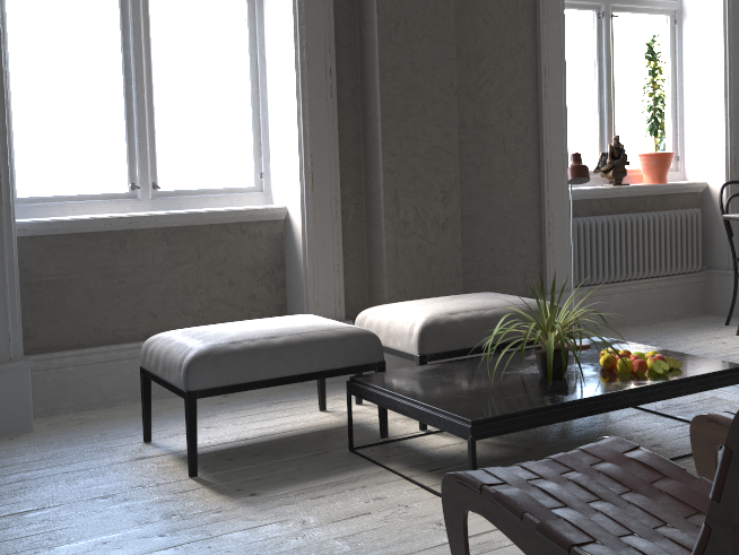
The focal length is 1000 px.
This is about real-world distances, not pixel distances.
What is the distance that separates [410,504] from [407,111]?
2.35m

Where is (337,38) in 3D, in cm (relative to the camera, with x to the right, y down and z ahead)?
(-16, -121, 504)

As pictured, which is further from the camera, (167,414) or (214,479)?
(167,414)

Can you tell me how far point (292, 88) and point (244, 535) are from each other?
255cm

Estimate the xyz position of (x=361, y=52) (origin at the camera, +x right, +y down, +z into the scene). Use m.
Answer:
(-0.04, -1.16, 5.09)

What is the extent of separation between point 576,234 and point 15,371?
3.30 metres

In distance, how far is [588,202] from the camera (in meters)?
6.22

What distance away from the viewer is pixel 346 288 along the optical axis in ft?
17.1

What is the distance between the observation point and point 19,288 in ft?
15.2

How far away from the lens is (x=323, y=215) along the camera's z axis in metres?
5.06

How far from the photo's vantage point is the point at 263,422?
444 cm

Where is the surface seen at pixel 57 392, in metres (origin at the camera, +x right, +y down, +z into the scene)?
(-1.44, 0.53, 4.74)

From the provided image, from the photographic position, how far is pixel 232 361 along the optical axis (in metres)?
3.75

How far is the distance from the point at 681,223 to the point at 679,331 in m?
0.80

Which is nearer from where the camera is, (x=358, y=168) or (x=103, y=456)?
(x=103, y=456)

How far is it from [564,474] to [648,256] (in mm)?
4175

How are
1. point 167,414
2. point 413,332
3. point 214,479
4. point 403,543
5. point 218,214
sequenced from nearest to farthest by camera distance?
point 403,543 → point 214,479 → point 413,332 → point 167,414 → point 218,214

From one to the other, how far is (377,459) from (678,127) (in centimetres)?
400

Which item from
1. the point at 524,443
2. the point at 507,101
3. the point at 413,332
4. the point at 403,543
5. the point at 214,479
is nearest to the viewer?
the point at 403,543

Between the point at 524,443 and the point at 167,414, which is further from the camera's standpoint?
the point at 167,414

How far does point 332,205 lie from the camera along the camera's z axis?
5.09 meters

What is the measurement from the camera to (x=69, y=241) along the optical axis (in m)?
4.72

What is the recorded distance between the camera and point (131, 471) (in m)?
3.82
